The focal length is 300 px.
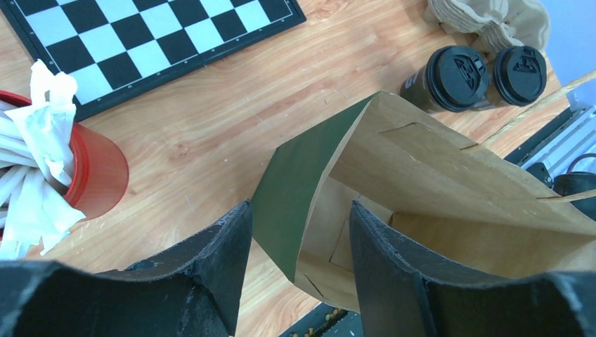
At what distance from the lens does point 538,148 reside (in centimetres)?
58.0

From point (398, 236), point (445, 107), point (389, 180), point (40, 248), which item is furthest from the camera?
point (445, 107)

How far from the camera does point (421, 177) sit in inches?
10.11

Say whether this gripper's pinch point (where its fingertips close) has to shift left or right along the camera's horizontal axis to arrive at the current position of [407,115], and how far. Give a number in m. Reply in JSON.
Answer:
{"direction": "right", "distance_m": 0.060}

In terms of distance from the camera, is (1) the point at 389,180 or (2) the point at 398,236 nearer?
(2) the point at 398,236

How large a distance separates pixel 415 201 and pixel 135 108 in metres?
0.349

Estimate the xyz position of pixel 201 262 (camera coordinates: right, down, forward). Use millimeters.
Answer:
(-25, 23, 75)

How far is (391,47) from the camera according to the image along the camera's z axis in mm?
490

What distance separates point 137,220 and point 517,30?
665 millimetres

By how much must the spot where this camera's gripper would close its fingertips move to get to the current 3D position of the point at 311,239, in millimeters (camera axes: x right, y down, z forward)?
(13, 78, 274)

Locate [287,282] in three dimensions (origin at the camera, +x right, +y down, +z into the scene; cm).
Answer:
(-2.2, 15.1, 41.2)

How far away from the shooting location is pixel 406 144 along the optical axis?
0.686ft

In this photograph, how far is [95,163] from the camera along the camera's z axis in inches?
9.97

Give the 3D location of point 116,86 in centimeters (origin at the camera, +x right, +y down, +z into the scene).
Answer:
(-21.6, -9.9, 34.7)

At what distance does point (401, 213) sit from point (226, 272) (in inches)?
14.59

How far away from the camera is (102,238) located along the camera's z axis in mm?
350

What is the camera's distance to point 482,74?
0.405 metres

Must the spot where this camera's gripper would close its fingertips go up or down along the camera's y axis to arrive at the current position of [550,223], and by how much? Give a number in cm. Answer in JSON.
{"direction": "down", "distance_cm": 2.2}

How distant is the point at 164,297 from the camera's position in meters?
0.052

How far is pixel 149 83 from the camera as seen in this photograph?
358 mm

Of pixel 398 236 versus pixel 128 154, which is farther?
pixel 128 154

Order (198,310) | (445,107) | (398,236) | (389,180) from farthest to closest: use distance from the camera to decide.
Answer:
(445,107) → (389,180) → (398,236) → (198,310)

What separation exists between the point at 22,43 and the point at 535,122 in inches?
31.53

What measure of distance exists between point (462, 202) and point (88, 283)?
0.938 ft

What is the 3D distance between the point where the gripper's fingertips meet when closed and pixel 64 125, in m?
0.143

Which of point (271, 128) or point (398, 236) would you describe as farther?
point (271, 128)

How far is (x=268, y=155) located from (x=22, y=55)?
299 mm
